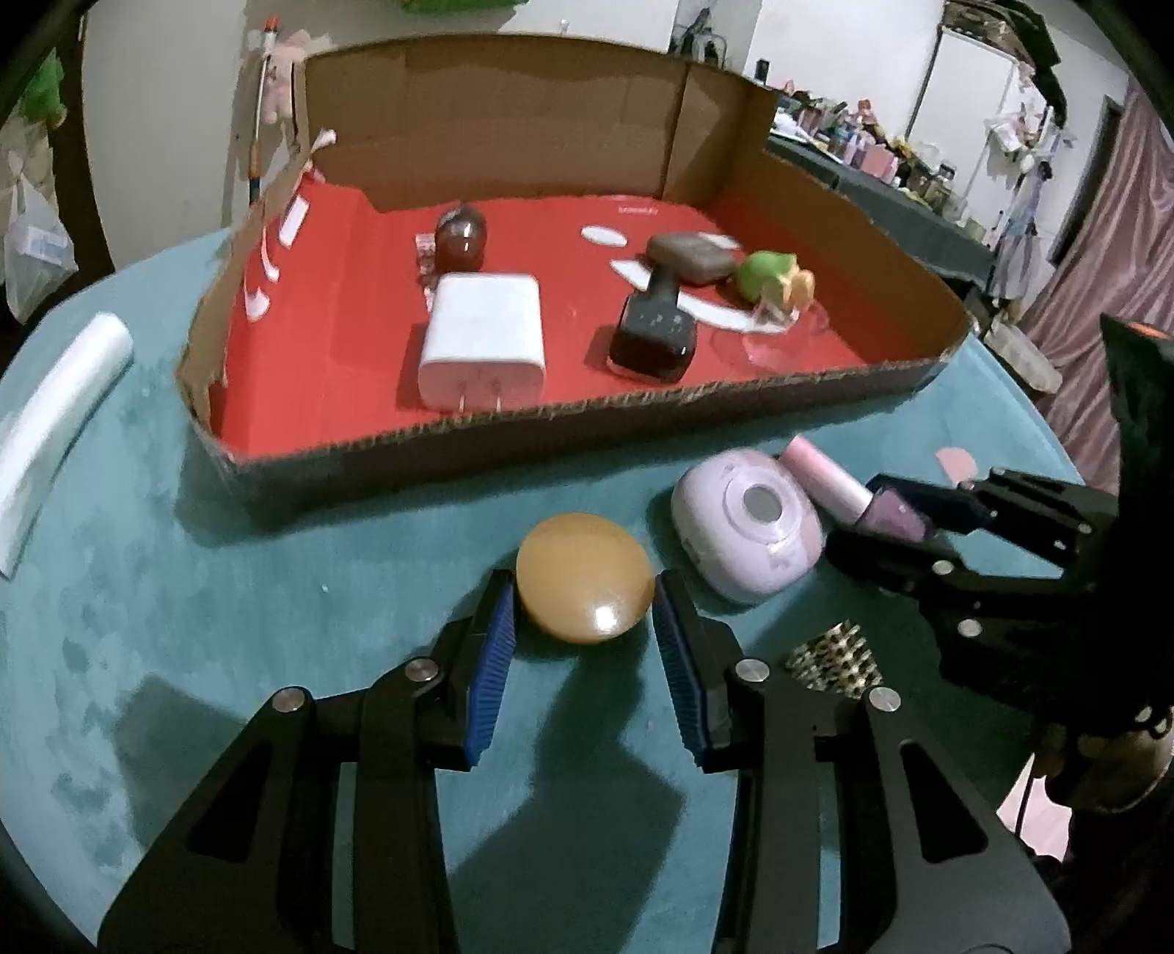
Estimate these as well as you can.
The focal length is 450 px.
1. To give the dark nail polish bottle @ (654, 332) more sideways clearance from the dark red ball, which way should the dark nail polish bottle @ (654, 332) be slid in the image, left or right?
right
2. Suppose the wrist-camera picture is spun 180 degrees. Of the dark red ball or the round tan disc, which ends up closer to the image's bottom?
the dark red ball
3. Suppose a leash fixed at the camera lets a toy go as far as the round tan disc at most. Could the toy get to the dark nail polish bottle @ (654, 332)?
no
4. If this photo were rotated 180 degrees, which would then sit nearer the top edge, the round tan disc or the dark nail polish bottle @ (654, 332)?
the round tan disc
5. Starting above the dark red ball, does the gripper need to move left in the image to reach the dark nail polish bottle @ (654, 332)?
no
